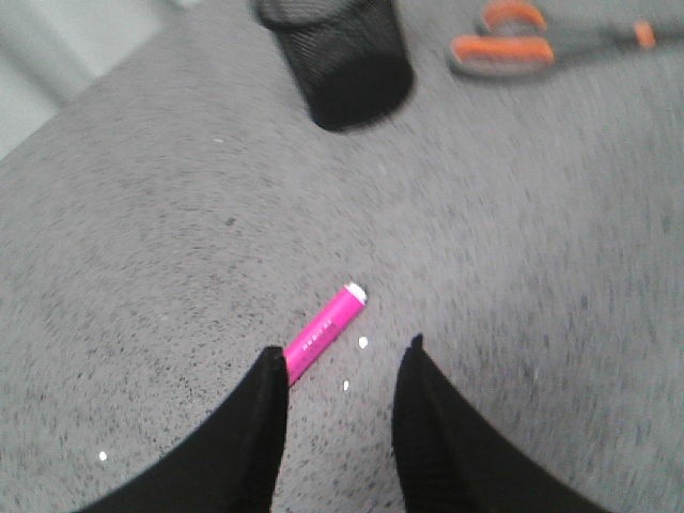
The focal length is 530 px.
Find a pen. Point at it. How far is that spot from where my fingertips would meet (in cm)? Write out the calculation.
Where the fingertips would meet: at (340, 385), depth ≈ 11.6 cm
Pen: at (326, 330), depth ≈ 28.3 cm
Forward = object depth − fingertip depth = 28.3 − 11.6 = 16.7 cm
Right of the fingertips ≈ -0.8 cm
Down from the fingertips ≈ 1.8 cm
Distance = √(forward² + right² + down²) = √(16.7² + (-0.8)² + 1.8²) = 16.8 cm
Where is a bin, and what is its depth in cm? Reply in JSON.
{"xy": [347, 59], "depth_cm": 31.5}
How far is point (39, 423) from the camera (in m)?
0.327
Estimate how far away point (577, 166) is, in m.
0.298
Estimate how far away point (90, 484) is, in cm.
29.4
